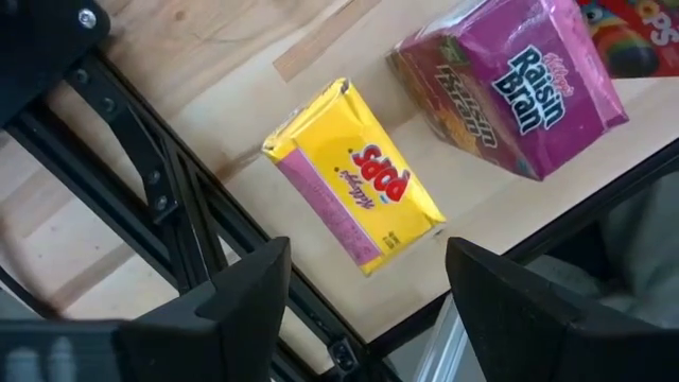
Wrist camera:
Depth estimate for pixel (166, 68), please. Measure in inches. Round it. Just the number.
9

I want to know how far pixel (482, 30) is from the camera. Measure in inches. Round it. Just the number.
5

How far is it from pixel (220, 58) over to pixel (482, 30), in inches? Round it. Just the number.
7

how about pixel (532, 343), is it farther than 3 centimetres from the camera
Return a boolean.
True

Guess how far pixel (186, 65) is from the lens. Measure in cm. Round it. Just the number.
24

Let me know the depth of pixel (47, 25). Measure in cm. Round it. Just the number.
20

